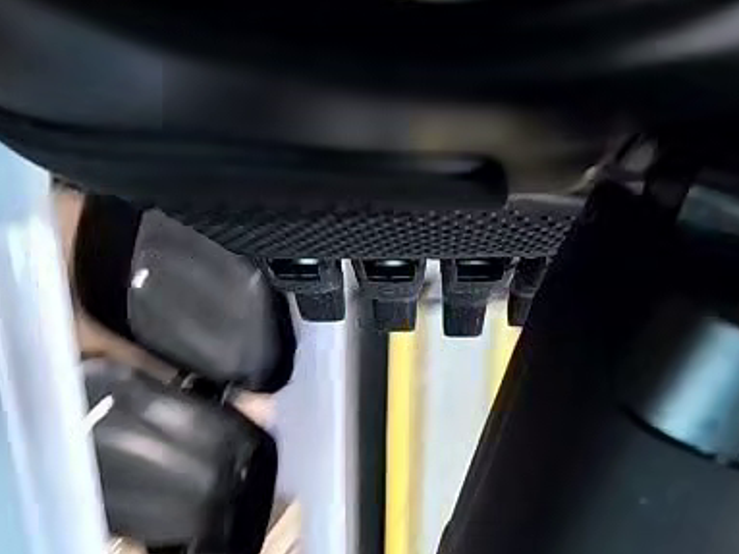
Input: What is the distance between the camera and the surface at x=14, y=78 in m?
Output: 0.067 metres
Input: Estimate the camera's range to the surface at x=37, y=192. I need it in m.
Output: 0.181 metres
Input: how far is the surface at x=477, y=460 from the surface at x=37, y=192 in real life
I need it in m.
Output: 0.154 metres
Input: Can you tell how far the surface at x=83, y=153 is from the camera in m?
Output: 0.072 metres
